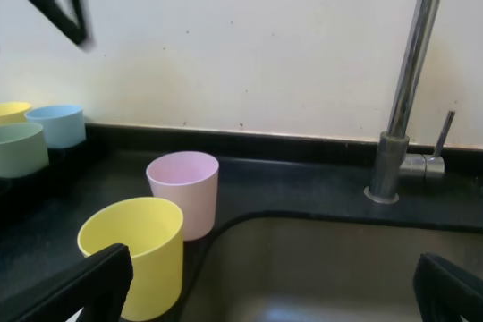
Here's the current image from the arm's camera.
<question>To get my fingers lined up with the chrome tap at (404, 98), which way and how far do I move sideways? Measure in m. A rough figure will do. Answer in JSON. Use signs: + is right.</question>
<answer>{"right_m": 0.15}</answer>
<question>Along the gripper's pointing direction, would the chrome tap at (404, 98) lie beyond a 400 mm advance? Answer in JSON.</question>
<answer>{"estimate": false}</answer>
